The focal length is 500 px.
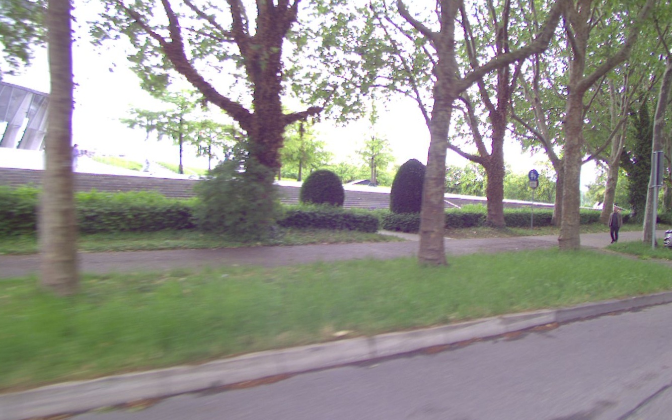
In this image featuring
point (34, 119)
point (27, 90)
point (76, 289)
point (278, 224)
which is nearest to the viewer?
point (76, 289)

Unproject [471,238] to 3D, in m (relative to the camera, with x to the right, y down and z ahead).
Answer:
(5.47, 1.13, 20.07)

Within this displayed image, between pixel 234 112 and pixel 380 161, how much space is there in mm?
44111

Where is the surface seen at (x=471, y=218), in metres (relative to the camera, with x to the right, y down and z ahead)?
(6.94, 0.41, 25.52)

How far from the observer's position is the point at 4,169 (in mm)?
22580

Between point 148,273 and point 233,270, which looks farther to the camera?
point 233,270

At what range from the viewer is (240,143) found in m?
14.3

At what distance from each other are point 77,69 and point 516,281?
645 cm

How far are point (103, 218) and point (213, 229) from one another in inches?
115

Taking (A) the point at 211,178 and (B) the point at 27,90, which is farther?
(B) the point at 27,90

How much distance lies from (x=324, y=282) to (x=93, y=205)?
10118 millimetres

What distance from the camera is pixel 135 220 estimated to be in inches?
557

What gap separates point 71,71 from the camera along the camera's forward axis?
557 centimetres

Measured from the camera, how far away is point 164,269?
326 inches

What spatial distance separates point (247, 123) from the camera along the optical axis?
51.0 ft

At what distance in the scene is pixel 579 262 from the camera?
32.9 ft

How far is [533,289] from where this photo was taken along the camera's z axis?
7.26 meters

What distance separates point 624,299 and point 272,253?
7794 mm

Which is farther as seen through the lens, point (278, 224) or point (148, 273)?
point (278, 224)

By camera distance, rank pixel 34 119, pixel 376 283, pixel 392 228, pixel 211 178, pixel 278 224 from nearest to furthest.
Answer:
pixel 376 283 < pixel 211 178 < pixel 278 224 < pixel 392 228 < pixel 34 119

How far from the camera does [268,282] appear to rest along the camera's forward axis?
25.9 ft

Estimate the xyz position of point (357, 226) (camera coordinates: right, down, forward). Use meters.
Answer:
(0.85, 0.65, 19.78)

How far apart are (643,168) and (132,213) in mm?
38144
